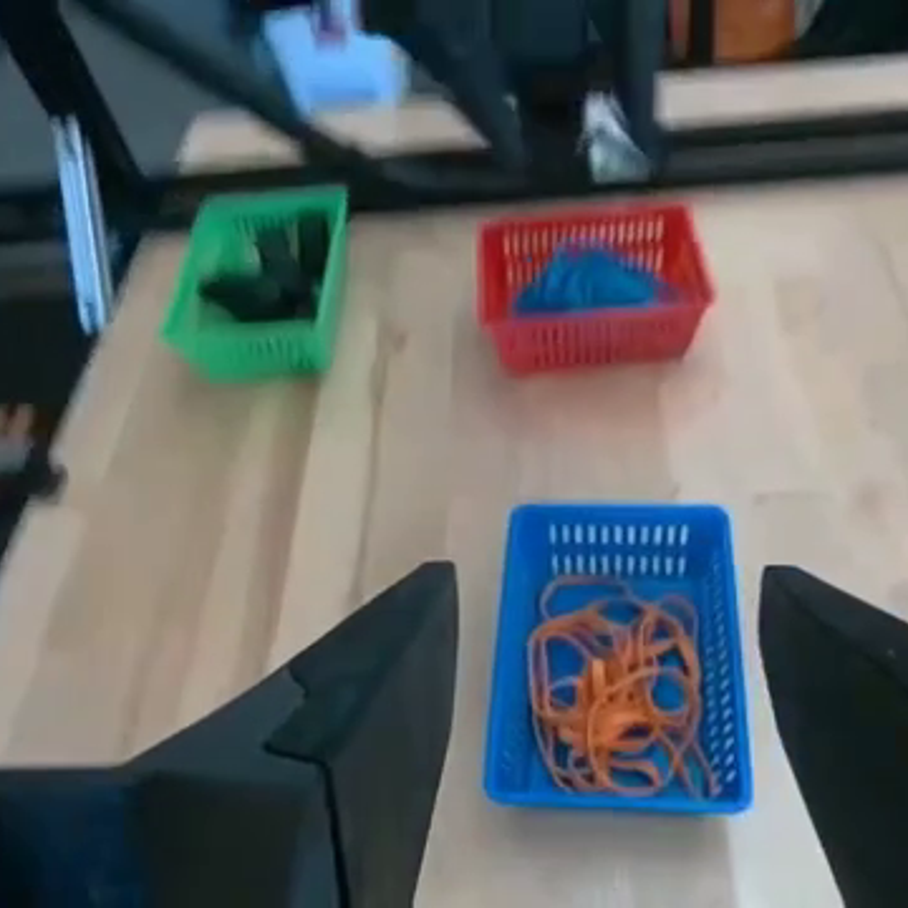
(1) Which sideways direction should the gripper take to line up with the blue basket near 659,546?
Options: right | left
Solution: right
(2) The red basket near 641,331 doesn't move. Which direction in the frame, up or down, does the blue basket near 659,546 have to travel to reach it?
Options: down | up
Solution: up
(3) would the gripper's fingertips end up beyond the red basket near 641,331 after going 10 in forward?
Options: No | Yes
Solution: No
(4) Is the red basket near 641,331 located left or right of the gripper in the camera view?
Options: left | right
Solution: right
